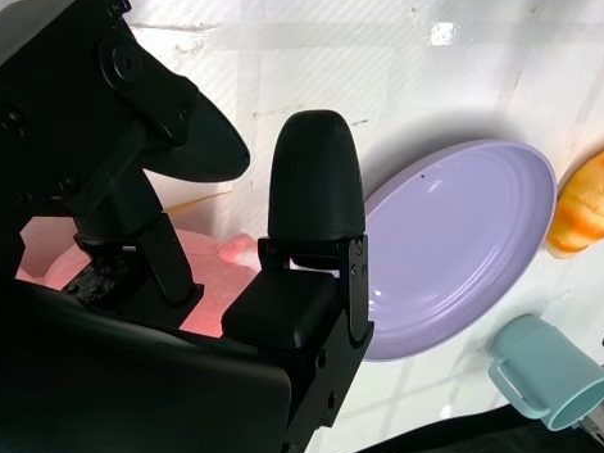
Which lies at a shorter distance from the camera: the spot at pixel (169, 50) or the plate near (466, 227)? Reply in plain English. -> Comparing how far the spot at pixel (169, 50) and the plate near (466, 227) are from the camera, the nearer is the spot at pixel (169, 50).
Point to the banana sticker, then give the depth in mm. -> I can't spot any banana sticker.
please estimate depth for the spot at pixel (367, 205)
(Unit: mm) Reply in plain English. -> The camera sees the spot at pixel (367, 205) at a depth of 322 millimetres.
